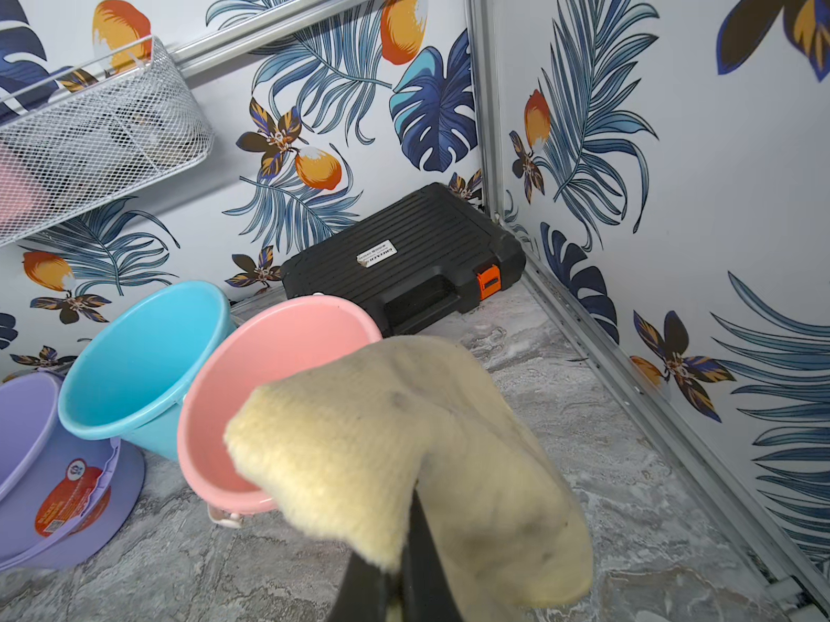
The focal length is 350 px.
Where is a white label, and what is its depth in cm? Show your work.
Position in the image: (379, 252)
Endpoints: (359, 263), (393, 246)
Span in the image = sqrt((393 - 359)^2 + (263 - 246)^2) = 38 px
Actual span: about 6.6 cm
Depth = focal length * actual span / span in the image = 350 * 6.6 / 38 = 60.8 cm
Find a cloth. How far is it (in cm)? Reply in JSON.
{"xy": [333, 422], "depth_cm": 7.5}
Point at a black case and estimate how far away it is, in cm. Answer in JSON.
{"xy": [449, 243], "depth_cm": 58.5}
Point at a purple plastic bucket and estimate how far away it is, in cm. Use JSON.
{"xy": [22, 494], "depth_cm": 38.6}
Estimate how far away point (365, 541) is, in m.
0.066
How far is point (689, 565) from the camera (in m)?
0.330
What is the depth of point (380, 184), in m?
0.688
